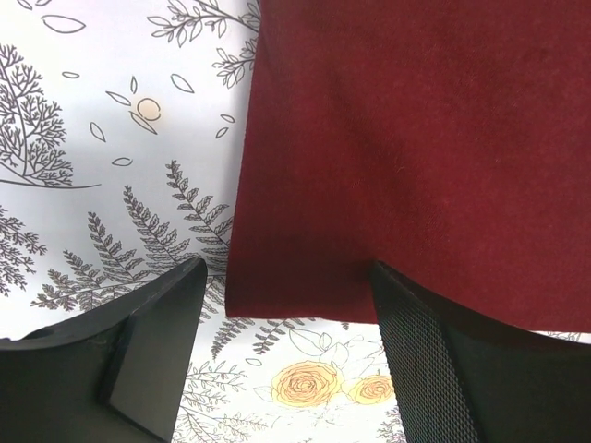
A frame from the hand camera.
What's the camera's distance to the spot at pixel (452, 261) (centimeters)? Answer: Roughly 15.0 cm
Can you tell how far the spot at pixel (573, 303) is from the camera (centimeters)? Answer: Roughly 16.9 cm
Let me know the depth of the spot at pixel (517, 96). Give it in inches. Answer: Roughly 4.8 in
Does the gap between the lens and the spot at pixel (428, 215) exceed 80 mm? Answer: Yes
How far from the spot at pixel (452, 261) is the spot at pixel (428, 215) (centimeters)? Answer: Roughly 2.6 cm
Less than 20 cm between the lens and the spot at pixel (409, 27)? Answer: Yes
